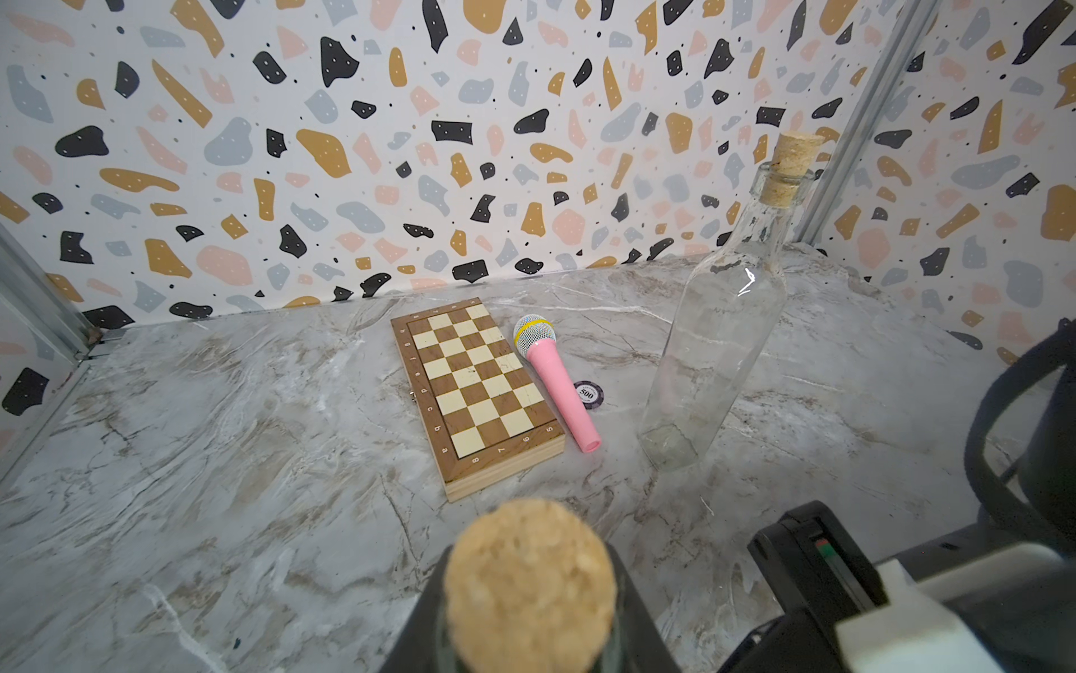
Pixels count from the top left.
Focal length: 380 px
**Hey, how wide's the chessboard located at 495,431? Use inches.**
4.7 in

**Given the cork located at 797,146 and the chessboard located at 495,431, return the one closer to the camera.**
the cork

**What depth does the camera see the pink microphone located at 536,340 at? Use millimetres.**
441 mm

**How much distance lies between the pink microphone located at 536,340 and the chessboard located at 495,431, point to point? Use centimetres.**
12.1 cm

